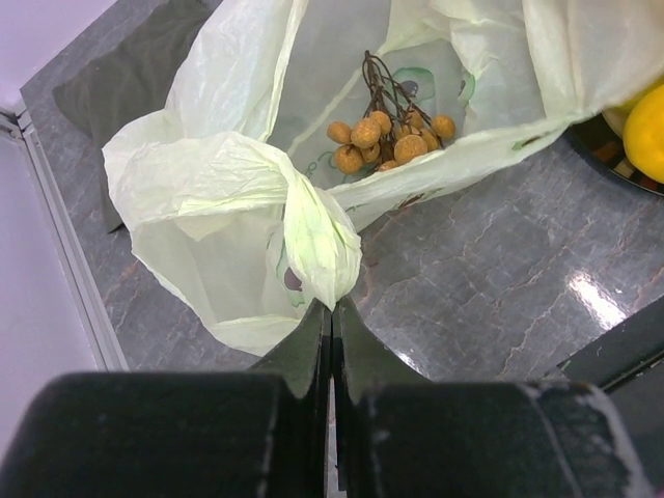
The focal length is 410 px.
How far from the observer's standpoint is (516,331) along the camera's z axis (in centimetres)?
33.4

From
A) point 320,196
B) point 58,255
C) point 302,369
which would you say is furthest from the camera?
point 58,255

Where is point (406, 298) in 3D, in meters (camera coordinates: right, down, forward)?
(0.061, 0.043, 0.366)

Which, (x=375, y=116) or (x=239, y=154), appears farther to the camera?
(x=375, y=116)

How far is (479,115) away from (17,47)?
2.103ft

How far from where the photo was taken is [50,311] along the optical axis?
49.9 cm

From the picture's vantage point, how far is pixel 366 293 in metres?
0.378

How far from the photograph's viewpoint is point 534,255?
0.342 meters

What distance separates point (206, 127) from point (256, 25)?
61 millimetres

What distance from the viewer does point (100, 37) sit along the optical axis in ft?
1.877

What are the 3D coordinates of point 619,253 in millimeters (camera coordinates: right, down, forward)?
(227, 3, 323)

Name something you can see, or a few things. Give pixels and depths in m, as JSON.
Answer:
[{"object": "bunched bag handle", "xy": [320, 244], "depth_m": 0.132}]

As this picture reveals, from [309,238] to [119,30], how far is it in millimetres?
605

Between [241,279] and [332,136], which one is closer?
[241,279]

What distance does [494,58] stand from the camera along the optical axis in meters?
0.326

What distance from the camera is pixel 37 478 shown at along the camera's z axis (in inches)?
1.14

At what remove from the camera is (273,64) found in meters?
0.220

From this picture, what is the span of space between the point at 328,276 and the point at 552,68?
22.0 centimetres
